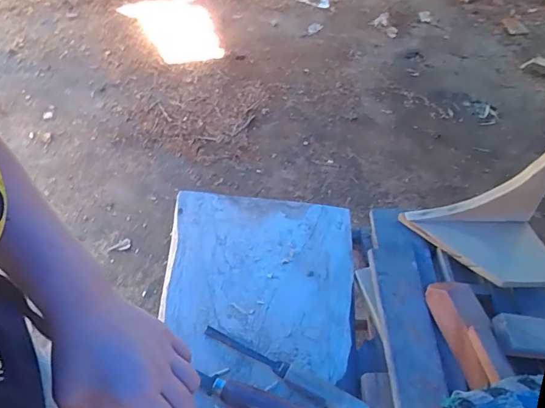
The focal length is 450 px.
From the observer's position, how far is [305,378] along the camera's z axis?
0.606 meters

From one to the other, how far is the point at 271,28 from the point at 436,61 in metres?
0.943

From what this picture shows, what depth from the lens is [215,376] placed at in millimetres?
606

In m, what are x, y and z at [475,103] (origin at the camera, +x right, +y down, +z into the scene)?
(1.020, -0.502, 2.269)

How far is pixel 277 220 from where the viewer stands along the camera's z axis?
2.584 feet

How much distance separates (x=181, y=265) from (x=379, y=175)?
51.12 inches

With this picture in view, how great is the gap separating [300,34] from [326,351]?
2.399 metres

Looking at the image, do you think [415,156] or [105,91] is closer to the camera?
[415,156]

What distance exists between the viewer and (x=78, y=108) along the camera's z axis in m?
2.006

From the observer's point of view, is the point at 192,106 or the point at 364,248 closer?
the point at 364,248

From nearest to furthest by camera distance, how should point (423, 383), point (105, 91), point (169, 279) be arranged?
point (423, 383), point (169, 279), point (105, 91)

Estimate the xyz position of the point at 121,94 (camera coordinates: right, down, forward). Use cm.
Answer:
(-68.4, -49.8, 207.3)

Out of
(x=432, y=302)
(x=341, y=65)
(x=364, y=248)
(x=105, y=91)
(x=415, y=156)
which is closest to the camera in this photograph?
(x=432, y=302)

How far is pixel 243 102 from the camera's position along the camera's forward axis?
2.089 metres

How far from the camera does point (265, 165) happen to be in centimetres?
181.2

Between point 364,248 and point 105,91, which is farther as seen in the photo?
point 105,91

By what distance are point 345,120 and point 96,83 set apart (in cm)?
117.1

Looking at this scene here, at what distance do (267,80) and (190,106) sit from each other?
0.411m

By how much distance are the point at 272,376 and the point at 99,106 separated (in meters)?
1.727

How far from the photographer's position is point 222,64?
2349 millimetres

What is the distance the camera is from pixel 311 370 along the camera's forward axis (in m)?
0.634

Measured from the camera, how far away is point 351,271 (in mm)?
735

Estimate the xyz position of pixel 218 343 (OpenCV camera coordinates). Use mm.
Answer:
(-76, 197, 638)
